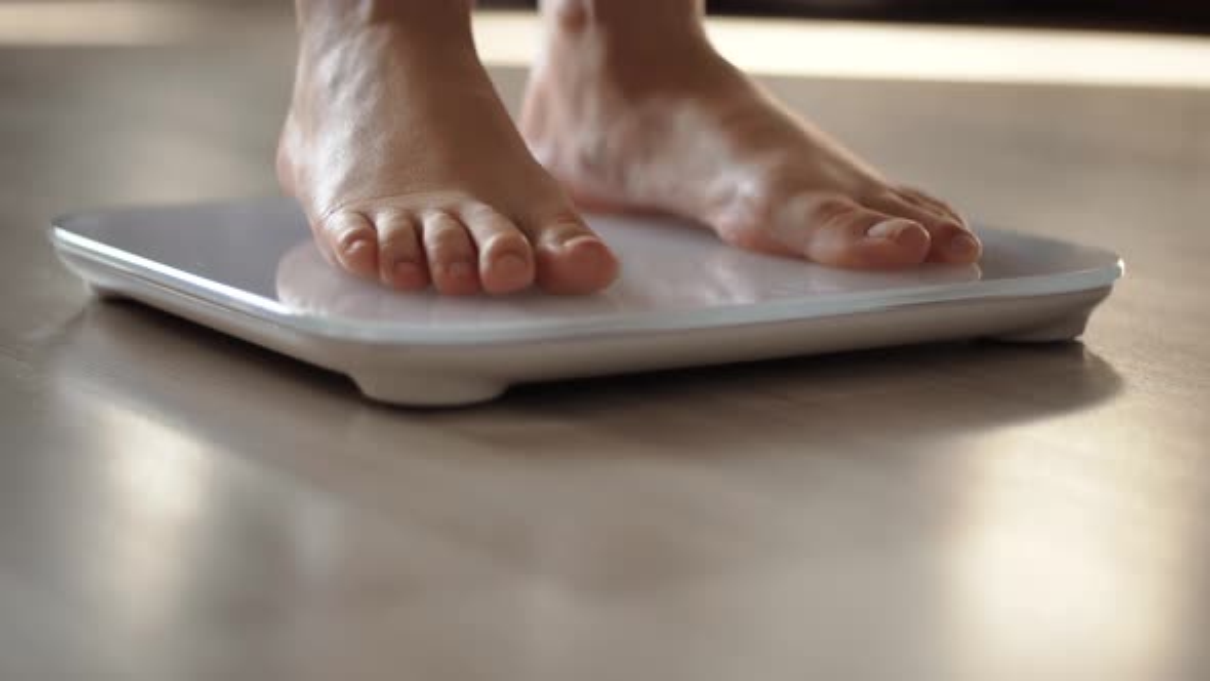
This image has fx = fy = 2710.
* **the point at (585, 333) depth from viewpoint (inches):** 35.7
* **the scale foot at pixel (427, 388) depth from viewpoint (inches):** 35.8
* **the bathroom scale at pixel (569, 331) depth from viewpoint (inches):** 35.6
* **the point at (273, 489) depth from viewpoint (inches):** 32.6
